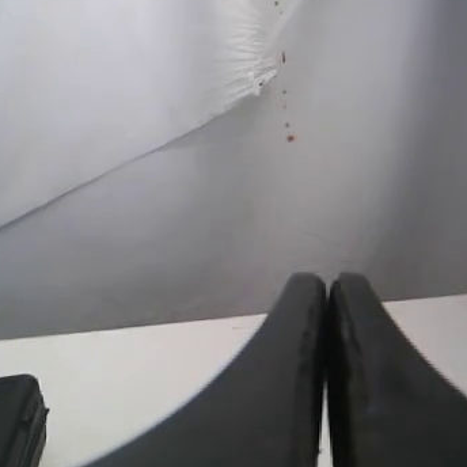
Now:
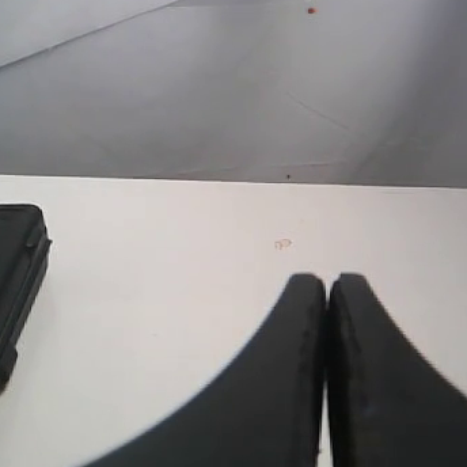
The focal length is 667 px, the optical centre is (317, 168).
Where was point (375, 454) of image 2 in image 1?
on the gripper
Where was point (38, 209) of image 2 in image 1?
[33, 379]
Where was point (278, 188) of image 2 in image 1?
hidden
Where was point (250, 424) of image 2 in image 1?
on the gripper
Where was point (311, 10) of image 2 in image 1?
[290, 138]
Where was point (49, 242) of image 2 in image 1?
[46, 411]
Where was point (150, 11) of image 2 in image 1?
[135, 158]
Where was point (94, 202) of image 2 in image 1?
[91, 360]
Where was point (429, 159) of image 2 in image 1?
[425, 265]
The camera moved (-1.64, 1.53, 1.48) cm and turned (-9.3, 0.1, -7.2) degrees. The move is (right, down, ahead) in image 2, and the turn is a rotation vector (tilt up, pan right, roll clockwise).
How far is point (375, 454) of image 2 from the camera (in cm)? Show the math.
Same point in image 1: it moves with the camera, so can't triangulate
Depth ≈ 6.2 cm
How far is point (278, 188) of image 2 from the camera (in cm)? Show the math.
Same point in image 1: hidden, so can't triangulate
Depth ≈ 71.1 cm
